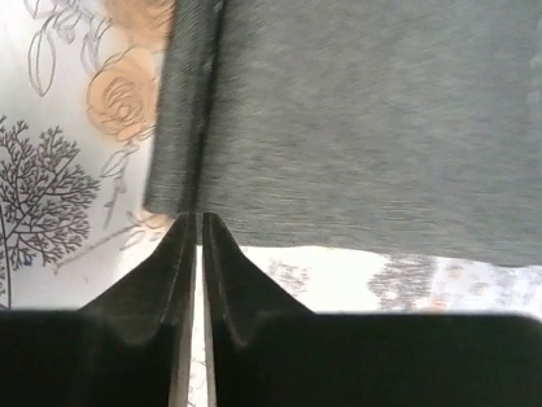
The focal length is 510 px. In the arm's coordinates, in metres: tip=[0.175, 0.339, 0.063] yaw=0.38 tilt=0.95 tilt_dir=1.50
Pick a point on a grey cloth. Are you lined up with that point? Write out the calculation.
Grey cloth: pixel (400, 18)
Where the gripper would land if lowered straight down: (138, 207)
Gap right in the picture ≈ 0.127 m
Gap up in the picture ≈ 0.082 m
Picture right, in the arm's axes = (cos(yaw), sin(yaw)) = (cos(0.38), sin(0.38)) = (0.929, 0.371)
Picture up, in the arm's axes = (-sin(yaw), cos(yaw)) = (-0.371, 0.929)
Move = gap right × picture right + gap up × picture up = 0.127 × (0.929, 0.371) + 0.082 × (-0.371, 0.929) = (0.088, 0.123) m
New position = tip + move = (0.175, 0.339) + (0.088, 0.123) = (0.263, 0.462) m
Distance to move = √(0.088² + 0.123²) = 0.151 m
Lined up (within 0.02 m)? 0.151 ≥ 0.02, so no
